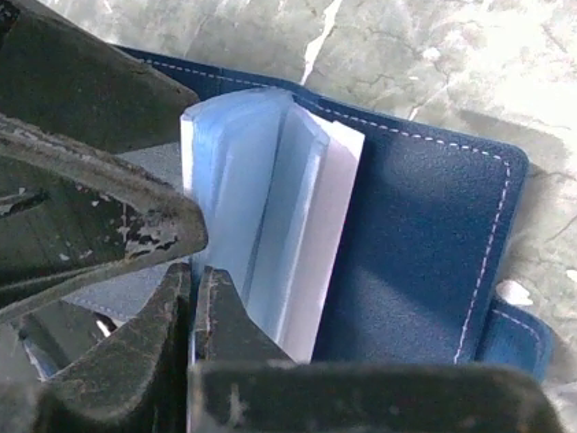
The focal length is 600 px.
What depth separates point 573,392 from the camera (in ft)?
0.503

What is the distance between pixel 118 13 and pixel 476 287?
171 mm

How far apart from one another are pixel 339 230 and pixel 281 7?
0.072m

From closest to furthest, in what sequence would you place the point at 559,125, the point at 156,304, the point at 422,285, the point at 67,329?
the point at 156,304 → the point at 559,125 → the point at 422,285 → the point at 67,329

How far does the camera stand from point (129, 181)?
0.384ft

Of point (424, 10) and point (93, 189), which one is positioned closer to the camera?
point (93, 189)

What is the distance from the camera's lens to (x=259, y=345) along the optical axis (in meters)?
0.092

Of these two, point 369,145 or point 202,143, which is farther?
point 369,145

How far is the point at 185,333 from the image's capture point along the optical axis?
0.103 metres

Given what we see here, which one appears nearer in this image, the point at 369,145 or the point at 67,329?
the point at 369,145

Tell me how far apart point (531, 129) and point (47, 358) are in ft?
0.878

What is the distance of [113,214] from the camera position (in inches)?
4.74

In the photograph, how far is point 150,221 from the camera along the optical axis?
12.3 centimetres

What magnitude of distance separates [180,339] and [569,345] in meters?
0.102

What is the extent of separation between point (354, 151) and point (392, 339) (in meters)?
0.054

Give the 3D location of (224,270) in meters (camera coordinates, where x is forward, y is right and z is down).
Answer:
(0.138, -0.015, 0.013)

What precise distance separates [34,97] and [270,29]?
76 millimetres

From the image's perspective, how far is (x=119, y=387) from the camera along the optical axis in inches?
2.91

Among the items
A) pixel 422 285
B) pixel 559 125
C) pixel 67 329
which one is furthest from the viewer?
pixel 67 329

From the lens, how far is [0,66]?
0.156m

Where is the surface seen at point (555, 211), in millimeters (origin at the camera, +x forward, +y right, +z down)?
(148, 63, -1)

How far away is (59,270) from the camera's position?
125mm

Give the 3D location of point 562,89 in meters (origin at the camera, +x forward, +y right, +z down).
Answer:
(0.143, 0.062, -0.029)
